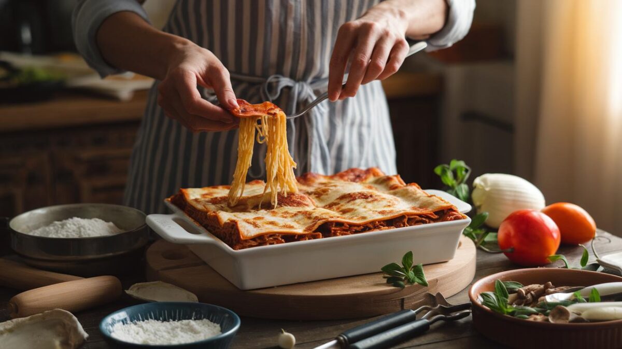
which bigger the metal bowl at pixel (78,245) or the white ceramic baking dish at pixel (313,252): white ceramic baking dish
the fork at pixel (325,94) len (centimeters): 21
